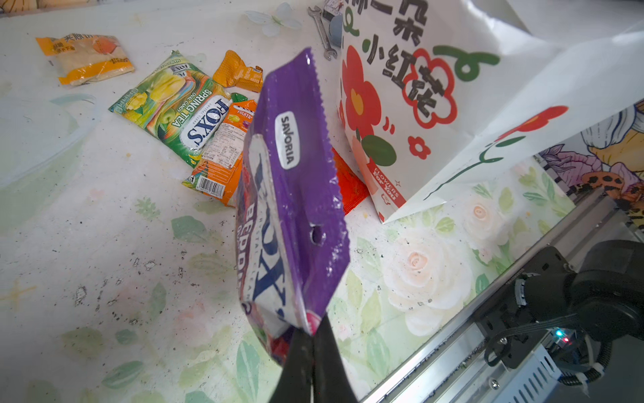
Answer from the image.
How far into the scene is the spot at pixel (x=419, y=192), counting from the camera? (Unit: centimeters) Depth: 24.1 cm.
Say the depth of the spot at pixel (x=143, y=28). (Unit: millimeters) The spot at pixel (x=143, y=28) sits about 407 mm away.
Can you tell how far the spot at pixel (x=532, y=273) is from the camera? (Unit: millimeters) It's 338 mm away.
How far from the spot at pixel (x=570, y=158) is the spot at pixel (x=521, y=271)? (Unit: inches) They're about 12.3 in apart.
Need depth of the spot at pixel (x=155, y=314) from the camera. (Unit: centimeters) Close to 25.6 cm.
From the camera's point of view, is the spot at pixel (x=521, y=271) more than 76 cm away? No
